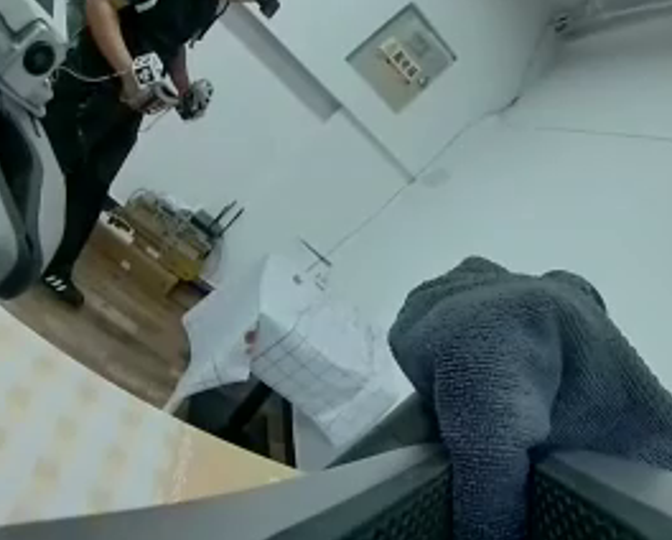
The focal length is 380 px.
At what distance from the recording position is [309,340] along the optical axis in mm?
1356

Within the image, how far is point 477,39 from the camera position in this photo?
2.174 meters

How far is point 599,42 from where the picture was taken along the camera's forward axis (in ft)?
5.797

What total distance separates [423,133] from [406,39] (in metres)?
0.619

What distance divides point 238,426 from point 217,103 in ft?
5.830

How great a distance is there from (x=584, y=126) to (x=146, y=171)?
2.520 m

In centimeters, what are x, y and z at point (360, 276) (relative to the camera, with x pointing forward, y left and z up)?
(230.2, -13.8, -3.7)

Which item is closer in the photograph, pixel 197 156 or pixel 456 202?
pixel 456 202

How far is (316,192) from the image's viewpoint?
255.2 centimetres

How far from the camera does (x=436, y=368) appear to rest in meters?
0.096

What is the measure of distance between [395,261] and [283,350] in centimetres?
94.1

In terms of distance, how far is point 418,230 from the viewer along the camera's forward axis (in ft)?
6.839

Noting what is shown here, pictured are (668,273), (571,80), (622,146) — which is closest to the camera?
(668,273)

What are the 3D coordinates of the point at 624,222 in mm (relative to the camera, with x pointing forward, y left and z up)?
(967, -896, 150)

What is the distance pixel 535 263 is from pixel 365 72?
5.568 ft

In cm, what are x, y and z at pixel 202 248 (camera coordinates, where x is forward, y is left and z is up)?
(247.8, 82.1, 12.6)

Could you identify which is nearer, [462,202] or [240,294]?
[240,294]

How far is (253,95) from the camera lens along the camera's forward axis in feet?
7.581

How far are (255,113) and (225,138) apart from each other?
9.46 inches

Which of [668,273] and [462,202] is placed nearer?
[668,273]

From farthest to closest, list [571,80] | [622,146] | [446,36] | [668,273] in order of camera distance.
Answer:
[446,36]
[571,80]
[622,146]
[668,273]

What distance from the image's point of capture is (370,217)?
8.588 ft

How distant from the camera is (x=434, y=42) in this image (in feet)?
7.188
